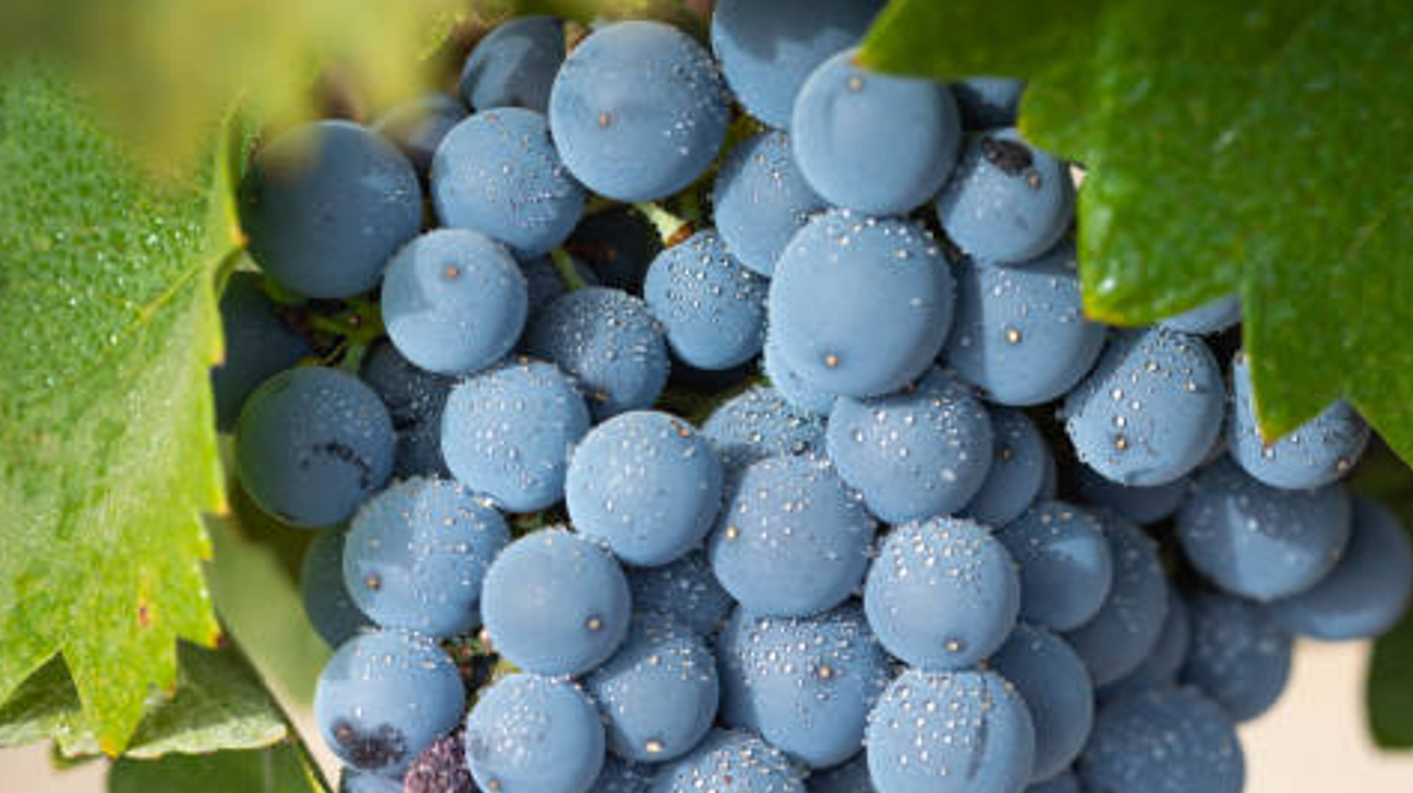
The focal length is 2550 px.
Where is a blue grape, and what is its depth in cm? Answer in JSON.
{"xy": [860, 302], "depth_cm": 19.0}
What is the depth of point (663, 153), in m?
0.196
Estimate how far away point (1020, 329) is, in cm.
19.6
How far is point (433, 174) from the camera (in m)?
0.203
